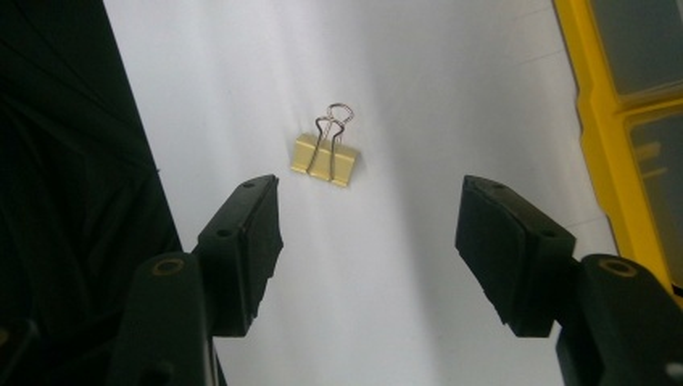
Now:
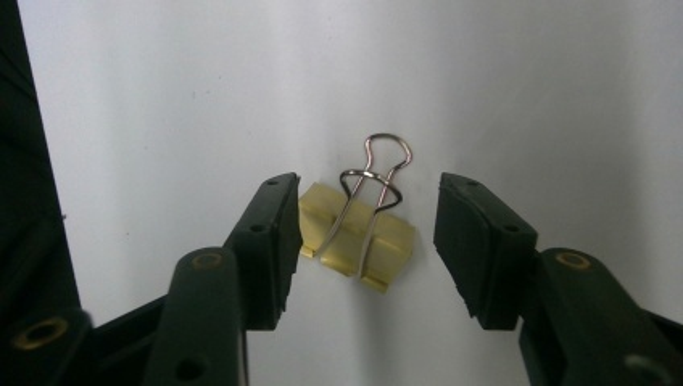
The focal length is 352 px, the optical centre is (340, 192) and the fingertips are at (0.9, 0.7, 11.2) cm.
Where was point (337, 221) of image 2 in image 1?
[316, 148]
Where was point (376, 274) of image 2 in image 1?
[338, 175]
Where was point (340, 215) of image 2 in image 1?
[317, 144]
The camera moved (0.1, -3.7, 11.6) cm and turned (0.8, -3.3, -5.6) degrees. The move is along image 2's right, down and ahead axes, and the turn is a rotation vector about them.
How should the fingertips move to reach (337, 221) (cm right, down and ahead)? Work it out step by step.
In image 1: (316, 148)
Lens distortion: small
Without the rotation = (316, 148) rotated by (-0.8, 3.3, 5.6) degrees = (340, 152)
Shift in y = 152 − 221 = -69 px
Pixels from centre = 152 − 192 = -40 px
Depth = (focal length × move down − pixels from centre × move ahead) / shift = (352 × (-3.7) − (-40) × 11.6) / (-69) = (-1302.4 − (-464)) / (-69) = -838.4 / (-69) = 12.2 cm
Right of the camera = (x − centre x) × depth / focal length = (337 − 340) × 12.2 / 352 = -0.1 cm
Down from the camera = (y − centre y) × depth / focal length = (221 − 192) × 12.2 / 352 = 1.0 cm
From the fingertips = (right, down, depth) − fingertips = (-0.1, 1.0, 12.2) − (0.9, 0.7, 11.2) = (-1.0, 0.3, 1.0) cm
Would closing now pinch that exact spot? maybe
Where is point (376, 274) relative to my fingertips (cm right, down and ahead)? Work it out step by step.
In image 1: (338, 175)
Lens distortion: small
Without the rotation = (338, 175) rotated by (-0.8, 3.3, 5.6) degrees = (360, 181)
Shift in y = 181 − 274 = -93 px
Pixels from centre = 181 − 192 = -11 px
Depth = (focal length × move down − pixels from centre × move ahead) / shift = (352 × (-3.7) − (-11) × 11.6) / (-93) = (-1302.4 − (-127.6)) / (-93) = -1174.8 / (-93) = 12.6 cm
Right of the camera = (x − centre x) × depth / focal length = (376 − 340) × 12.6 / 352 = 1.3 cm
Down from the camera = (y − centre y) × depth / focal length = (274 − 192) × 12.6 / 352 = 2.9 cm
From the fingertips = (right, down, depth) − fingertips = (1.3, 2.9, 12.6) − (0.9, 0.7, 11.2) = (0.4, 2.2, 1.4) cm
Would closing now pinch that exact spot? no
